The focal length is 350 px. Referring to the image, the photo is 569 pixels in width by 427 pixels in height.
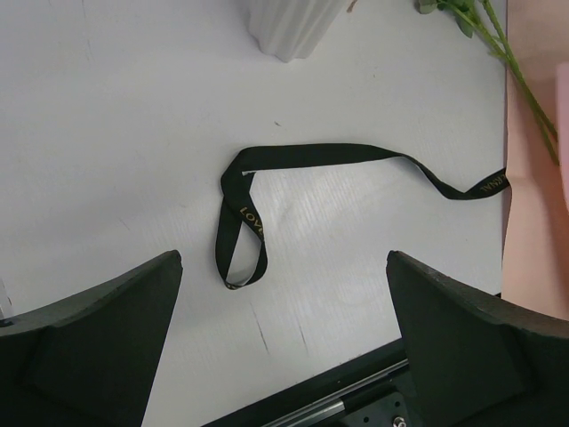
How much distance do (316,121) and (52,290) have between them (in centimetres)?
30.8

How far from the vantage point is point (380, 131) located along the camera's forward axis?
395 mm

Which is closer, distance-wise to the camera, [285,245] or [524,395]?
[524,395]

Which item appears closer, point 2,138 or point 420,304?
point 420,304

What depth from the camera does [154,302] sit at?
11.9 cm

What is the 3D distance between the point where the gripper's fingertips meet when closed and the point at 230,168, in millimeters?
222

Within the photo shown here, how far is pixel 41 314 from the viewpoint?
8.0cm

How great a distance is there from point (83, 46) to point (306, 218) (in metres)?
0.272

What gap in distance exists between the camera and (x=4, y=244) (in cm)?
31.1

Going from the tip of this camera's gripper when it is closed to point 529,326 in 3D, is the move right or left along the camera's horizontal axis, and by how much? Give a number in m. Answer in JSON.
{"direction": "right", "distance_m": 0.050}

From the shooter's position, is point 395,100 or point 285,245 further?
point 395,100

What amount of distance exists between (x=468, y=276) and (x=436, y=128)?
0.183 metres

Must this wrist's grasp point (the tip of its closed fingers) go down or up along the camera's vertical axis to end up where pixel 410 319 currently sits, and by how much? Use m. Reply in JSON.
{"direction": "down", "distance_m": 0.017}

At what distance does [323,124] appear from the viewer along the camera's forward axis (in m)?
0.379

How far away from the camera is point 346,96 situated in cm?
38.5

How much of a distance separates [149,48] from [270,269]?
0.251 meters

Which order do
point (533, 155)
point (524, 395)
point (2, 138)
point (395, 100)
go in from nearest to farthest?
1. point (524, 395)
2. point (2, 138)
3. point (395, 100)
4. point (533, 155)

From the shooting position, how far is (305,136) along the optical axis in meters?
0.375

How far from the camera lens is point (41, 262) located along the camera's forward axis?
1.042ft

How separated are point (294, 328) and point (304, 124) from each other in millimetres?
218

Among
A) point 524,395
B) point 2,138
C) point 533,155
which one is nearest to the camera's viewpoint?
point 524,395

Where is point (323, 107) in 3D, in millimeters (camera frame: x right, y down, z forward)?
(39, -122, 379)

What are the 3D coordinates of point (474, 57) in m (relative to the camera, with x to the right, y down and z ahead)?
(0.229, -0.198, 0.423)

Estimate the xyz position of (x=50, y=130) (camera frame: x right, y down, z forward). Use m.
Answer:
(-0.220, -0.082, 0.320)

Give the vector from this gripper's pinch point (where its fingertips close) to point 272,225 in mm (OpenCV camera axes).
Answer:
(-14, -11, 217)

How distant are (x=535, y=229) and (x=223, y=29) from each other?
1.459 ft

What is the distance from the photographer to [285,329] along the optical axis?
14.56 inches
